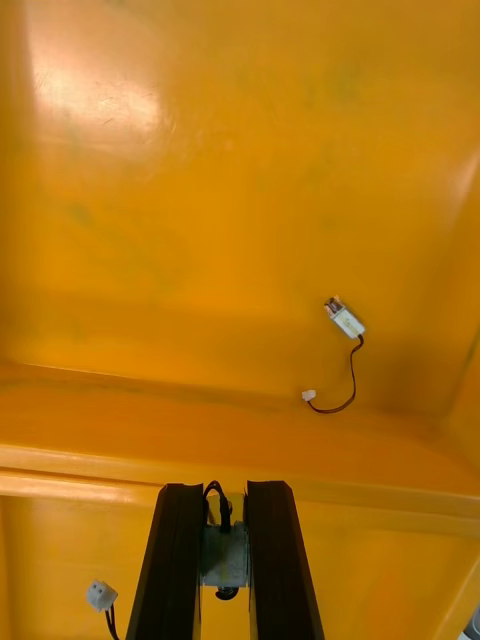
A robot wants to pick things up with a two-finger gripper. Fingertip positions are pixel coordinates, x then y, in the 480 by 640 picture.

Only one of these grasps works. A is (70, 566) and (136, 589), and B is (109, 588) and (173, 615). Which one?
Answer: A

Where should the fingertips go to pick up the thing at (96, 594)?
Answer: [[70, 560], [140, 587]]

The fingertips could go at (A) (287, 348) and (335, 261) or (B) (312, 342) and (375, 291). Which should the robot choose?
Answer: B

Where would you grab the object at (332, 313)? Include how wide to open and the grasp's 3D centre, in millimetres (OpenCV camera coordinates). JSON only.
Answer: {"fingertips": [[322, 335], [364, 298]], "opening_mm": 33, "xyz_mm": [68, 4, 238]}

